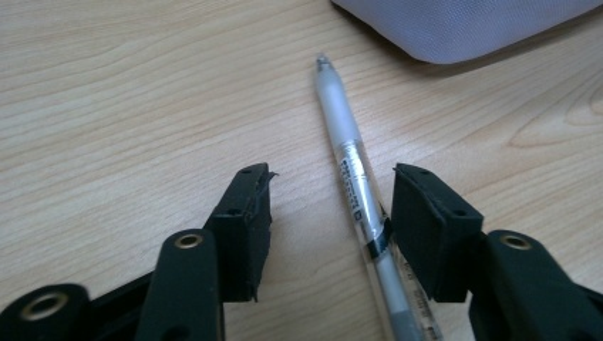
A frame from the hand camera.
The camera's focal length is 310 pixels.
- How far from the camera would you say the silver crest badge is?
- I can't tell, because I don't see any silver crest badge.
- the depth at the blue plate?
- I can't tell, because I don't see any blue plate.
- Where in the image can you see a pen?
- <354, 186>
